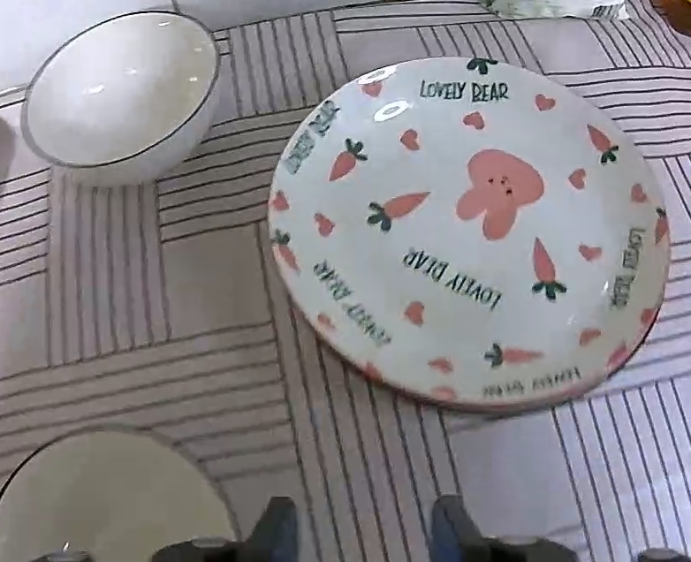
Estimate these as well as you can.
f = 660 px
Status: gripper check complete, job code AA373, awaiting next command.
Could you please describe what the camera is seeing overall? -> The view looks down on a surface covered with a pale cloth patterned with dark stripes. A white plate decorated with pink hearts, carrots and a pink cartoon figure sits on it, with a pale, dark-rimmed bowl to its left and another pale round dish partly in view at the lower left. Dark gripper fingers show along the bottom edge.
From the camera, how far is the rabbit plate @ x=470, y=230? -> 13.0 inches
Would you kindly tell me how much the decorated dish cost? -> I'm afraid I can't tell its price from a photo.
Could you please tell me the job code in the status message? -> The job code is AA373.
